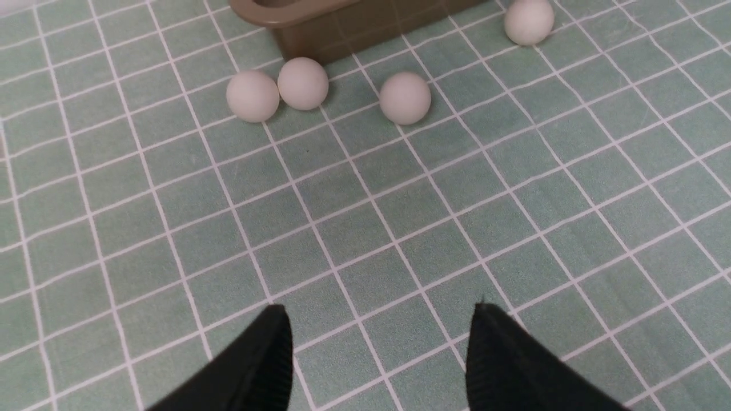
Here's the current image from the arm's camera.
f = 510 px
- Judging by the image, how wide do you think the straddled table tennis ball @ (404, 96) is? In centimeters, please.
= 3.9
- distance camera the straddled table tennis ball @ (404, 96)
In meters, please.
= 0.385
